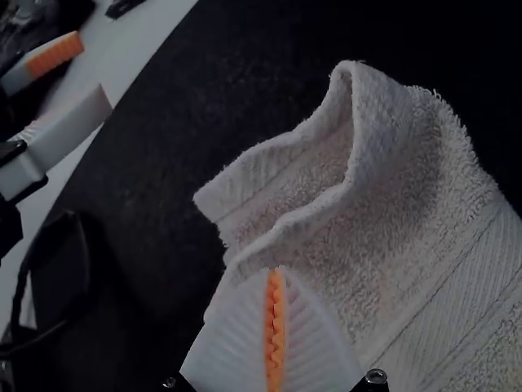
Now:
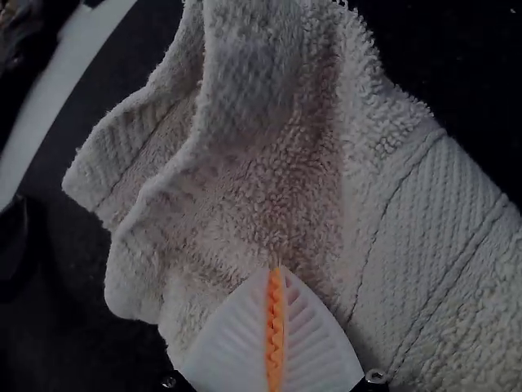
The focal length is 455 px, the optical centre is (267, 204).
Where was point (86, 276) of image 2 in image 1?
[167, 291]
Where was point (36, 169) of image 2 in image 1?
[79, 183]
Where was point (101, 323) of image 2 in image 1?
[190, 333]
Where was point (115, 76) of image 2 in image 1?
[169, 102]
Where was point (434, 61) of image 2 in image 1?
[481, 138]
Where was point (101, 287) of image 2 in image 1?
[187, 302]
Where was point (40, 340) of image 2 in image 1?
[109, 349]
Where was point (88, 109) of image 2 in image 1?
[140, 130]
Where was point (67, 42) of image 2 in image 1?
[88, 51]
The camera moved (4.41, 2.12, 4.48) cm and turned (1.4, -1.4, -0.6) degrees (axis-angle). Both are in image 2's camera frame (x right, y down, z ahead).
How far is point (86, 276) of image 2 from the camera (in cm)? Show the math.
In image 1: (167, 291)
Lens distortion: too large to triangulate
Depth by eye ≈ 23.3 cm
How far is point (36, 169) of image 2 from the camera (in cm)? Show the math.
In image 1: (79, 183)
Lens distortion: too large to triangulate
Depth by eye ≈ 38.8 cm
